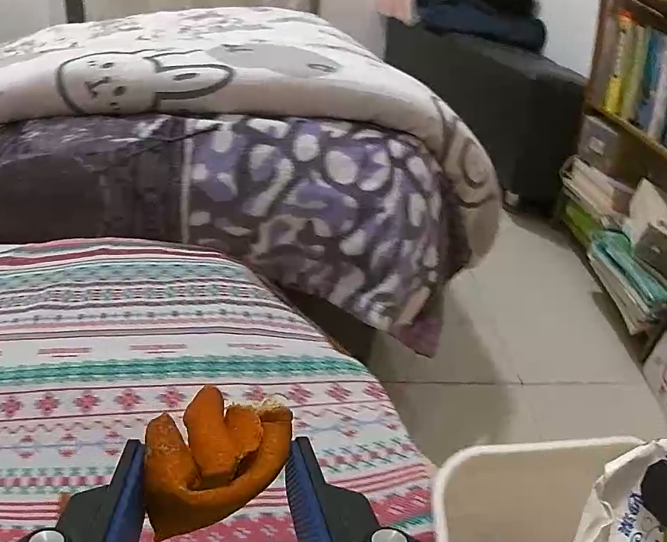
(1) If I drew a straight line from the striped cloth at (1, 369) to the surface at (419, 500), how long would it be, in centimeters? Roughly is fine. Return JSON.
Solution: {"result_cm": 30}
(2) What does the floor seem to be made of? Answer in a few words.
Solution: Pale tiles
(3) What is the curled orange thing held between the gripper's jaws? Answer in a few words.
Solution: A piece of fruit peel
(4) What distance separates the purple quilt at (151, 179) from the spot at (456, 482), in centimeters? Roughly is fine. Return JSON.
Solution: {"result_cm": 39}
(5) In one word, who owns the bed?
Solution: Unknown
